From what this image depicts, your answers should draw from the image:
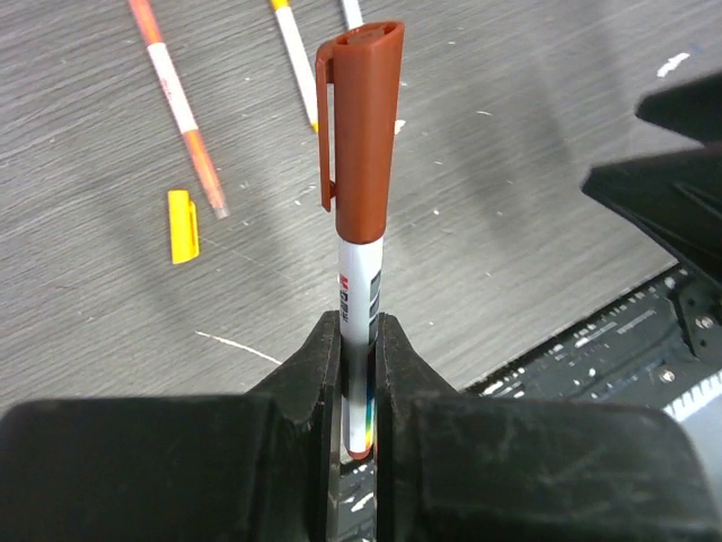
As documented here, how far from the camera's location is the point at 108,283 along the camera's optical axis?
25.5 cm

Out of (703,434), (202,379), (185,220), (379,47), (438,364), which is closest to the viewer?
(379,47)

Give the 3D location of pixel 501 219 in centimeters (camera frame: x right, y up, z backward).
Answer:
(10.1, 3.9, -31.9)

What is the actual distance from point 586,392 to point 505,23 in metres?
0.29

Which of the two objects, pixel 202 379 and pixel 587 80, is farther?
pixel 587 80

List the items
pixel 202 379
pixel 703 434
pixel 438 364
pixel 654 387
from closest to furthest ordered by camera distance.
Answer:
pixel 202 379 < pixel 438 364 < pixel 654 387 < pixel 703 434

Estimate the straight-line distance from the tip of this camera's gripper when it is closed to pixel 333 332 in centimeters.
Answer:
2.7

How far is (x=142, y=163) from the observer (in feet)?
0.83

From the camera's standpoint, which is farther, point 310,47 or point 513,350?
point 513,350

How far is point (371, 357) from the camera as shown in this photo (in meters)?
0.12

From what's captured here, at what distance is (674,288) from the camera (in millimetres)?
367

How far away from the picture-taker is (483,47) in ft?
0.98

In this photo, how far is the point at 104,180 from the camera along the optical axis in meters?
0.25

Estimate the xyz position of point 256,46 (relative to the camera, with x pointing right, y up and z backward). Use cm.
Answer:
(-6.2, 13.5, -26.1)

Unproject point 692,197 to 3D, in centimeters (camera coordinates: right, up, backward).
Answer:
(12.9, 3.0, -17.0)

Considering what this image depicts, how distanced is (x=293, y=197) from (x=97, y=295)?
0.13 meters

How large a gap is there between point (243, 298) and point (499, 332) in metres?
0.19

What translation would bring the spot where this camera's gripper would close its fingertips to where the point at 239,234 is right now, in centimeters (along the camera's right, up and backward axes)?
(-7.2, 4.1, -12.2)

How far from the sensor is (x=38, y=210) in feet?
0.79

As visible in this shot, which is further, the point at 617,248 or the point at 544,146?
the point at 617,248

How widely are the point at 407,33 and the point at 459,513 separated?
0.31 m

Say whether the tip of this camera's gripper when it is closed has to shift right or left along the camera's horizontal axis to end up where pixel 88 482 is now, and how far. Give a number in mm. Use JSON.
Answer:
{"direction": "left", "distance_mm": 17}

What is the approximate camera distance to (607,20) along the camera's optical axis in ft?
1.06

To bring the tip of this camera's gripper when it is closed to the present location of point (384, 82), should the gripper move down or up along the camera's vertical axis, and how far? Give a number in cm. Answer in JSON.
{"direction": "up", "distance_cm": 4.9}

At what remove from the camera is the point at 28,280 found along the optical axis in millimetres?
244

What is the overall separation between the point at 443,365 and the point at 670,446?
0.29 meters

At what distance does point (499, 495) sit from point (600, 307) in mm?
370
